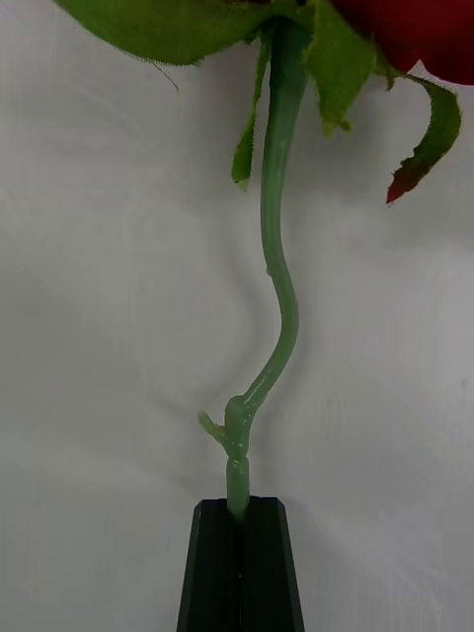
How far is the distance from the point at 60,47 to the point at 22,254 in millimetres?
57

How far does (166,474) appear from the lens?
0.367ft

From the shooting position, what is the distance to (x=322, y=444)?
102 millimetres

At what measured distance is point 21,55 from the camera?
0.10 meters

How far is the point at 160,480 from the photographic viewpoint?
0.11 m

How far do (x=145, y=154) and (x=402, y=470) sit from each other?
0.11 m

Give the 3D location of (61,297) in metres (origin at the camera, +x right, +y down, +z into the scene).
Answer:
(-0.049, -0.006, 0.112)

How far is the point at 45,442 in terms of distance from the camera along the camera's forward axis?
0.389 feet

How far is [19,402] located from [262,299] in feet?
0.27

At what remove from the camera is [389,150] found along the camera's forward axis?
0.09 m

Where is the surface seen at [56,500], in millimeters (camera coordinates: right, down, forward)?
(-55, 57, 120)

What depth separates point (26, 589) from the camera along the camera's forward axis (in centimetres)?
12.7

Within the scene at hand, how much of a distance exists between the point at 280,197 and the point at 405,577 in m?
0.10

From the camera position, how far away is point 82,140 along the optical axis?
105mm

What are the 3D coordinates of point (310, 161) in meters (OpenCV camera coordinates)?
(0.019, -0.038, 0.094)

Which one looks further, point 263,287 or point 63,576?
point 63,576

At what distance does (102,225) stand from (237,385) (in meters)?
0.06

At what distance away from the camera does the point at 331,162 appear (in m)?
0.09

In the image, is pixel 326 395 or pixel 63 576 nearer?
pixel 326 395

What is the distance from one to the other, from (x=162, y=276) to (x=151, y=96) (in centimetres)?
4.7
